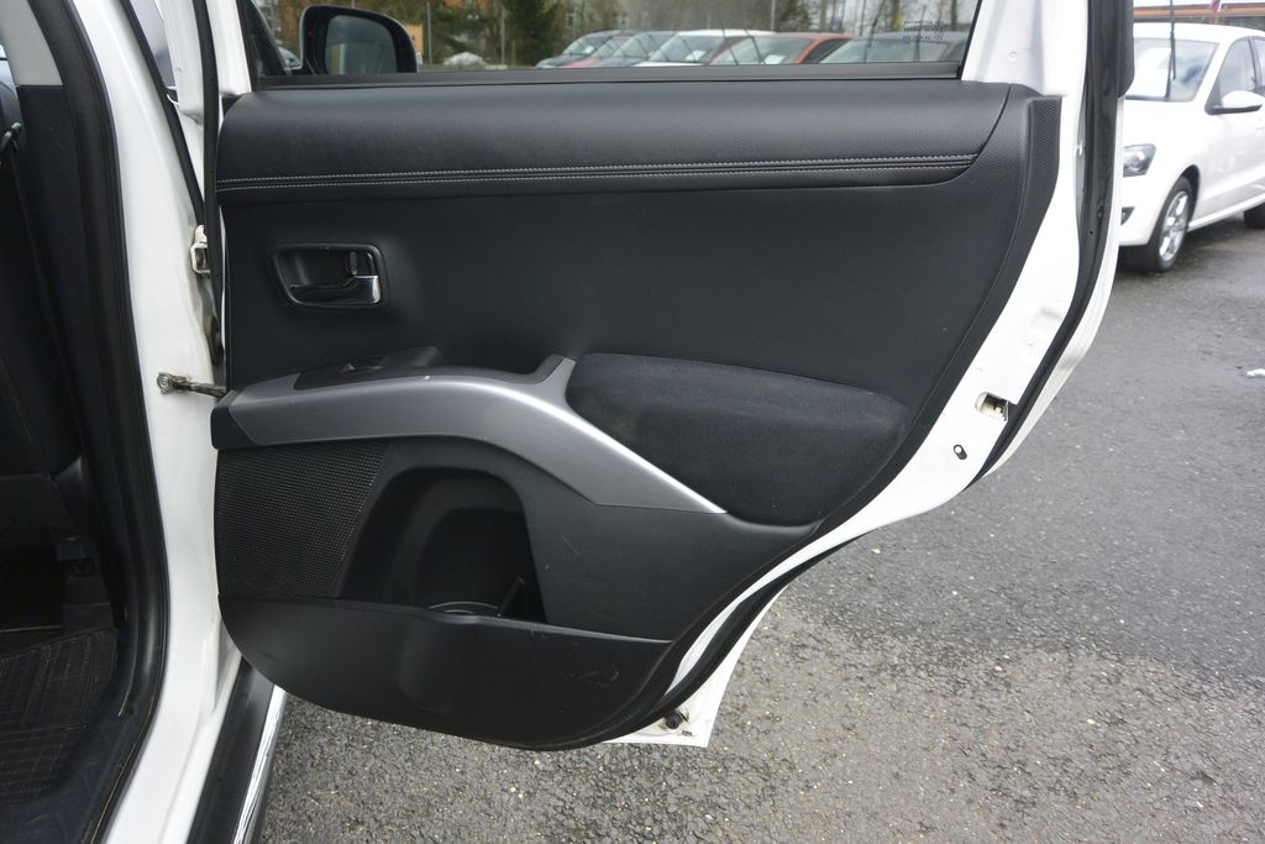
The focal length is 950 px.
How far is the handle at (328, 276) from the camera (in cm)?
97.7
